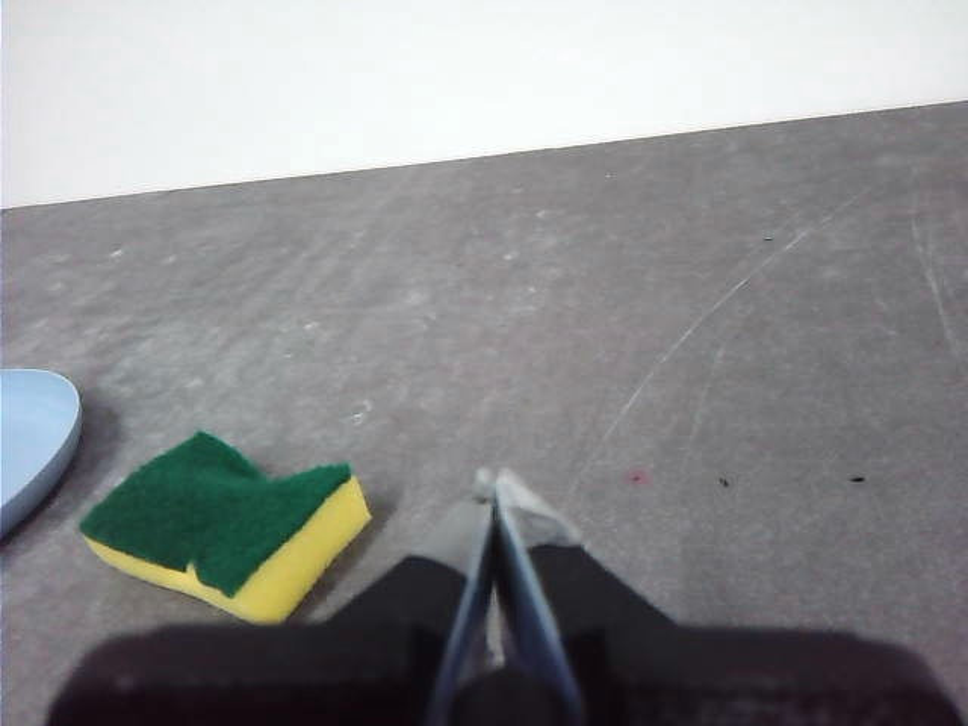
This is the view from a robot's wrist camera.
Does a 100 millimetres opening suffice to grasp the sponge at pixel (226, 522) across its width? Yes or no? Yes.
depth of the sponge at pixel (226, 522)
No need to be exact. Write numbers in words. Two hundred seventy-six millimetres.
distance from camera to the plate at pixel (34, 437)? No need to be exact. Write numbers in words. Four hundred four millimetres.
